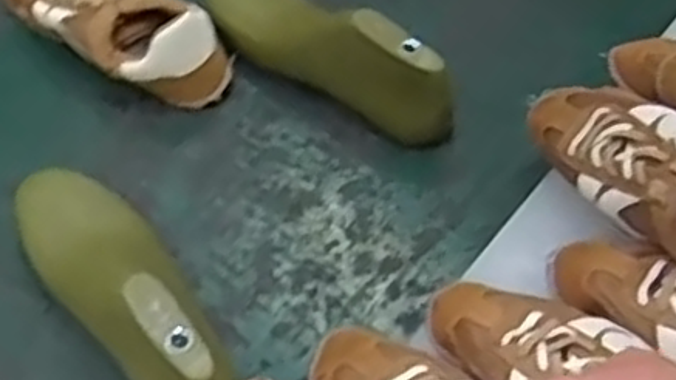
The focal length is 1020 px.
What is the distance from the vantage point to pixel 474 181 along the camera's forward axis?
809mm

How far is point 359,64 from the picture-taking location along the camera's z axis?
0.78 m

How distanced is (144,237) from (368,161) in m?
0.19

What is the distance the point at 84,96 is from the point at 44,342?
0.22 metres

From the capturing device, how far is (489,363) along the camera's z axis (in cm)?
59.7

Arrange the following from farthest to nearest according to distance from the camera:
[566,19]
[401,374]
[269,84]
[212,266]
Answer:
1. [566,19]
2. [269,84]
3. [212,266]
4. [401,374]

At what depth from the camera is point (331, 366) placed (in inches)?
24.31

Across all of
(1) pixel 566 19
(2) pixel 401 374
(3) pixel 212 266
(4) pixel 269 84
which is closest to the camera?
(2) pixel 401 374

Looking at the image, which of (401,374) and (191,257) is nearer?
(401,374)

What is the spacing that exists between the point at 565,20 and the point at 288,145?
0.31m

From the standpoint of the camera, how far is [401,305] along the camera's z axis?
28.47 inches

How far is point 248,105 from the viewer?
0.84 meters

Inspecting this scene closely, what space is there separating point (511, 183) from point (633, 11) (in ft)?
0.80

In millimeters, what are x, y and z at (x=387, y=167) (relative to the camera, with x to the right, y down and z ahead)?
(39, -18, 808)

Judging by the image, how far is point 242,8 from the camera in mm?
856

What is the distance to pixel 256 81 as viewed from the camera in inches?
33.41

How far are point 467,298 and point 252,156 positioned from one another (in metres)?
0.24

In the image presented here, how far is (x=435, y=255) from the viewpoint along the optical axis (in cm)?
75.0

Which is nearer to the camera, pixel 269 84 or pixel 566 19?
pixel 269 84

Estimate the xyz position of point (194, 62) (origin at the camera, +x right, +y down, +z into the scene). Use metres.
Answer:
(-0.114, -0.102, 0.813)

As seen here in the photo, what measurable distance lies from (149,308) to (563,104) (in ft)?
1.04

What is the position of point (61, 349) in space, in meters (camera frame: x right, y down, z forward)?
(-0.186, 0.107, 0.708)
